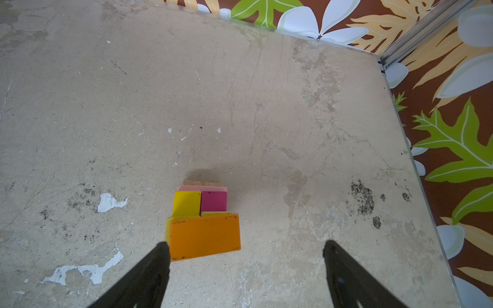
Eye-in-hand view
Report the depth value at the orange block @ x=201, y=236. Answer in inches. 5.8in.
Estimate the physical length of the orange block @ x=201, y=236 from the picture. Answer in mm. 58mm.
